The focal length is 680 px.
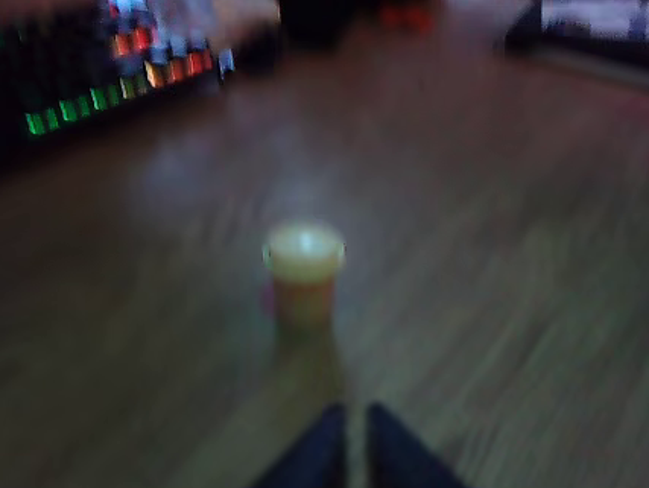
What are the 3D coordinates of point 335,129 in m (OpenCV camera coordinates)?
(0.007, -0.079, 0.478)

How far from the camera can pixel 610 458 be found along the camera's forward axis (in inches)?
10.42

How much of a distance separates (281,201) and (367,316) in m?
0.109

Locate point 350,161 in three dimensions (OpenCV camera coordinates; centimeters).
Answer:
(1.7, -5.3, 44.4)

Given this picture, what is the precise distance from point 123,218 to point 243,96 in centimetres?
17.0

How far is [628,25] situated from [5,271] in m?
0.522

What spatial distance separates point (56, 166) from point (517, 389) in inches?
11.99

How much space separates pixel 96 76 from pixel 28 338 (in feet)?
0.704

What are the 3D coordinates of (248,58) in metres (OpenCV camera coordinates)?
(-0.061, -0.148, 0.557)

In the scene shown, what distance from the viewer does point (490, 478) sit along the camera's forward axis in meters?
0.256

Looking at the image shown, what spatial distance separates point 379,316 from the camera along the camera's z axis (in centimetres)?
32.6

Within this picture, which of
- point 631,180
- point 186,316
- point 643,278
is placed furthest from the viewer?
point 631,180

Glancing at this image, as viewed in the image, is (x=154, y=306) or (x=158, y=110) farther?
(x=158, y=110)

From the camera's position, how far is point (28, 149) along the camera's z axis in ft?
1.394

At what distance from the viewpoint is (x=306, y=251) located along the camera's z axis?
0.981 feet

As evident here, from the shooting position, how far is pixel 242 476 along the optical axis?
0.253m

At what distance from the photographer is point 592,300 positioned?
34.0 cm

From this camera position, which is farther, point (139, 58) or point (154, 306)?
point (139, 58)

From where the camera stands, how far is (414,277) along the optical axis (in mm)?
351

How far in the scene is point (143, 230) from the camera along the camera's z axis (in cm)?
37.7

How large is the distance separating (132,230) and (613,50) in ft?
1.362

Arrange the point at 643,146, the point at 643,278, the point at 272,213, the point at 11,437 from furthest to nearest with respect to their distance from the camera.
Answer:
1. the point at 643,146
2. the point at 272,213
3. the point at 643,278
4. the point at 11,437

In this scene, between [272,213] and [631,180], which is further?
[631,180]
